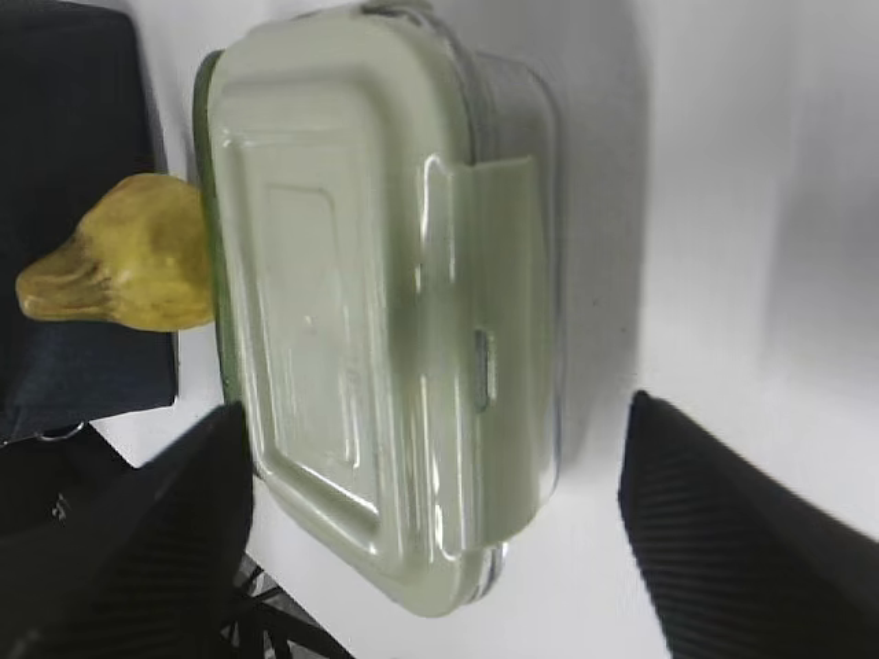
Along the tool axis, the yellow pear sits beyond the tool tip by 16.8 cm.
To grasp the yellow pear, the jaws have to slide left.
